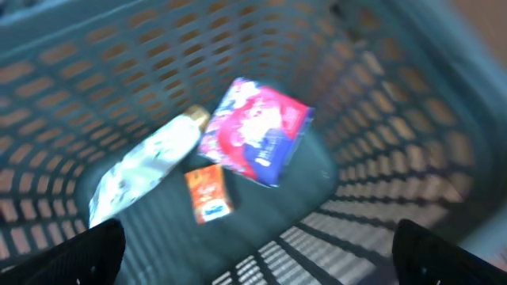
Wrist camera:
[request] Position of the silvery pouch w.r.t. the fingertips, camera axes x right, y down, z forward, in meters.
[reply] (-0.147, -0.009, 0.249)
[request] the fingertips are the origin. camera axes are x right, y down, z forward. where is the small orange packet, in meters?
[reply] (-0.064, 0.036, 0.264)
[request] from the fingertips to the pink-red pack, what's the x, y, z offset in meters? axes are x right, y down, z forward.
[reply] (0.001, -0.050, 0.258)
